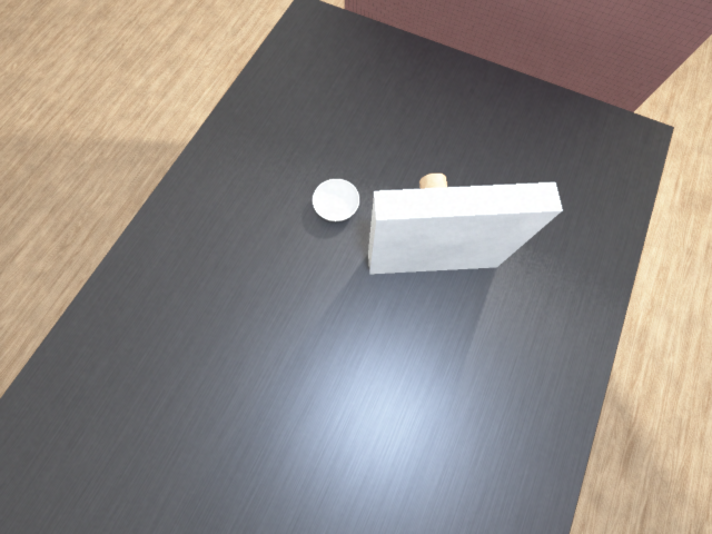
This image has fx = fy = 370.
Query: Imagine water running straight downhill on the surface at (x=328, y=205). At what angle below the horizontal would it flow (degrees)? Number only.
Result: 0
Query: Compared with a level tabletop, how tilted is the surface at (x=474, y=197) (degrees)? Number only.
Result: 0
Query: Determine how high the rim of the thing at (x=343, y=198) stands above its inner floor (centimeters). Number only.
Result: 1.3
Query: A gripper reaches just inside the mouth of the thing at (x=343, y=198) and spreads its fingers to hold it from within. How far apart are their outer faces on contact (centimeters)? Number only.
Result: 5.7
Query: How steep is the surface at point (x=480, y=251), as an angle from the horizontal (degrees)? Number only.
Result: 90
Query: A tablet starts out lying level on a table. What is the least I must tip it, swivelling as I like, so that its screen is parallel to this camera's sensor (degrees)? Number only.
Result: 18
